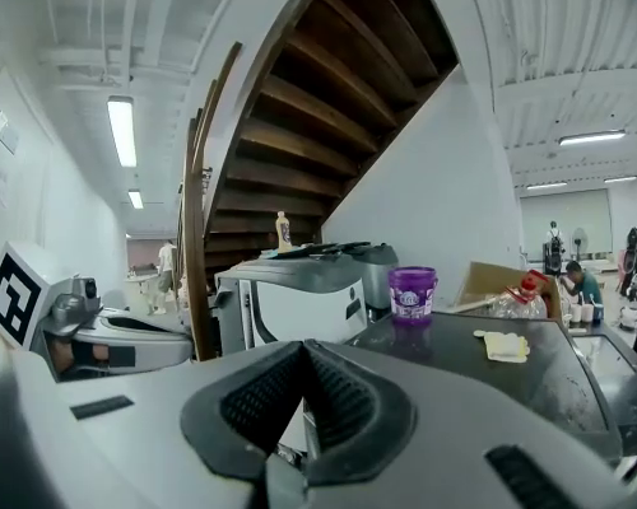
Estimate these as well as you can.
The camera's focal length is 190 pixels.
Where along the depth axis is the purple tub near (413, 294), counting from the camera? -> 58 centimeters
Judging by depth only, is the spot at (159, 139) nearer to the viewer than the spot at (203, 402)? -> No
Pick the farther one: the spot at (417, 275) or the spot at (307, 227). -> The spot at (307, 227)
Which would the camera see as farther away: the spot at (140, 168) or the spot at (153, 145)? -> The spot at (140, 168)
How far is the spot at (454, 138) from where the picture was taken? -> 120 centimeters
